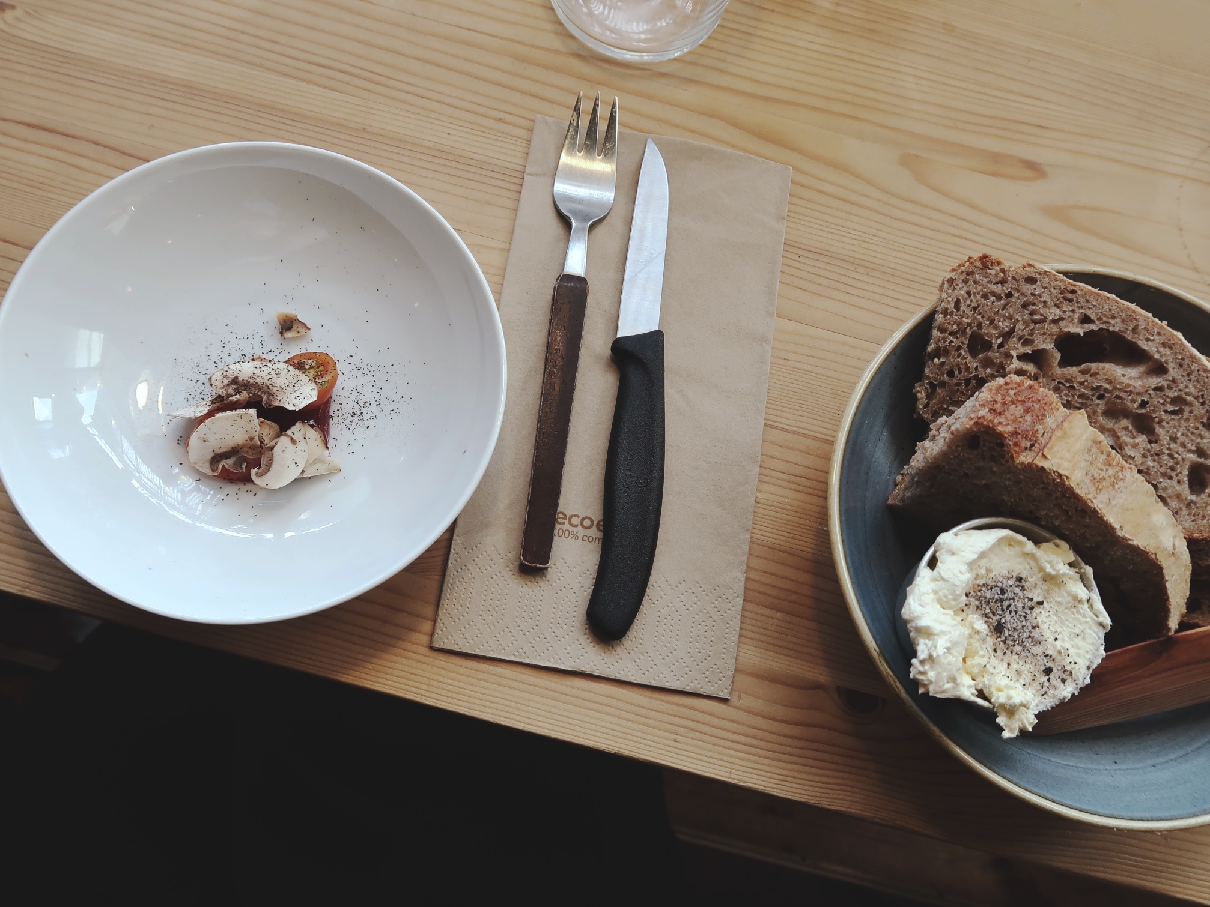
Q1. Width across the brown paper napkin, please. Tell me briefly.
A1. Probably around 107 millimetres.

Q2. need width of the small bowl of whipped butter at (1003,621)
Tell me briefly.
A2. About 71 millimetres across.

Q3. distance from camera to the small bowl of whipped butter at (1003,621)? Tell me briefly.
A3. The depth is 321 millimetres.

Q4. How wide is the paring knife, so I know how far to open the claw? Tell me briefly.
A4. Around 21 millimetres across.

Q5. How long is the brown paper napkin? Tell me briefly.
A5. Somewhere around 225 millimetres.

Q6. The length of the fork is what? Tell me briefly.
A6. 196 millimetres or so.

